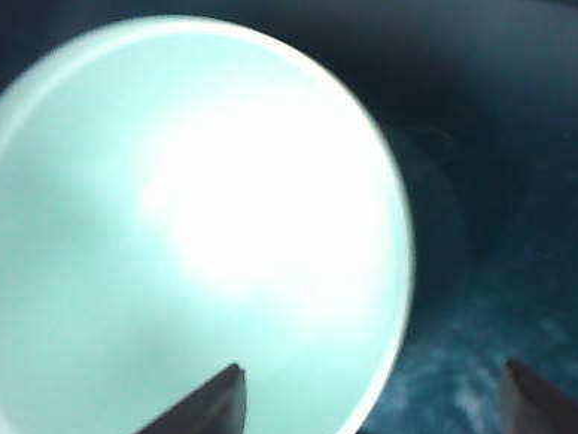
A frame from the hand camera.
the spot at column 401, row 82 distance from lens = 20.4 cm
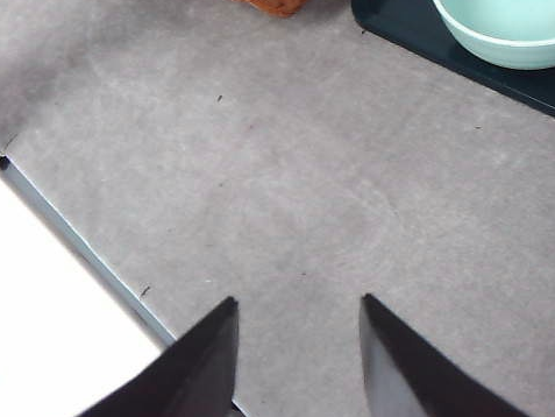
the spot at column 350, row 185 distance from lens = 34.5 cm
